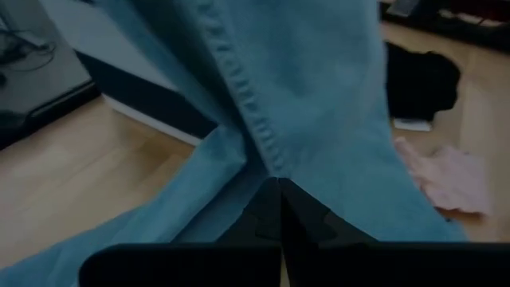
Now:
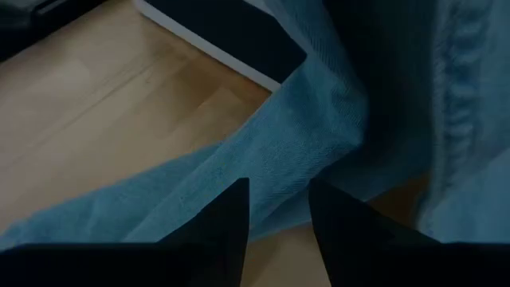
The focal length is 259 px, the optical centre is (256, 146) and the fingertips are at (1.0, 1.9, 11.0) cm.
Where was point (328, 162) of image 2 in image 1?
[227, 177]
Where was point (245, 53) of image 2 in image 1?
[187, 126]
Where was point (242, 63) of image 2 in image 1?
[186, 133]
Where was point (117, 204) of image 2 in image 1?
[79, 249]
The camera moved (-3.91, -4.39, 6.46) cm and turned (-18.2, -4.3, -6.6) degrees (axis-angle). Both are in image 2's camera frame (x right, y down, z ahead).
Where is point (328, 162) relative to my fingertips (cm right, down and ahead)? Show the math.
Match in image 1: (227, 177)
Lens distortion: small
With the camera's turn undone = (227, 177) rotated by (18.2, 4.3, 6.6) degrees = (248, 92)
Disparity in x = 248 − 328 = -80 px
Pixels from centre = 248 − 256 = -8 px
Depth = (focal length × move right − pixels from centre × move ahead) ÷ disparity = (259 × (-3.91) − (-8) × 6.46) ÷ (-80) = (-1012.69 − (-51.68)) ÷ (-80) = -961.01 ÷ (-80) = 12.0 cm
Right of the camera = (x − centre x) × depth ÷ focal length = (328 − 256) × 12.0 ÷ 259 = 3.3 cm
Down from the camera = (y − centre y) × depth ÷ focal length = (162 − 146) × 12.0 ÷ 259 = 0.7 cm
From the fingertips = (right, down, depth) − fingertips = (3.3, 0.7, 12.0) − (1.0, 1.9, 11.0) = (2.3, -1.2, 1.0) cm
Would closing now pinch that exact spot? maybe
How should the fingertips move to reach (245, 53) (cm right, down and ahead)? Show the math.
Match in image 1: (187, 126)
Lens distortion: small
With the camera's turn undone = (187, 126) rotated by (18.2, 4.3, 6.6) degrees = (211, 32)
Disparity in x = 211 − 245 = -34 px
Pixels from centre = 211 − 256 = -45 px
Depth = (focal length × move right − pixels from centre × move ahead) ÷ disparity = (259 × (-3.91) − (-45) × 6.46) ÷ (-34) = (-1012.69 − (-290.7)) ÷ (-34) = -721.99 ÷ (-34) = 21.2 cm
Right of the camera = (x − centre x) × depth ÷ focal length = (245 − 256) × 21.2 ÷ 259 = -0.9 cm
Down from the camera = (y − centre y) × depth ÷ focal length = (53 − 146) × 21.2 ÷ 259 = -7.6 cm
From the fingertips = (right, down, depth) − fingertips = (-0.9, -7.6, 21.2) − (1.0, 1.9, 11.0) = (-1.9, -9.5, 10.2) cm
Would closing now pinch that exact spot? no
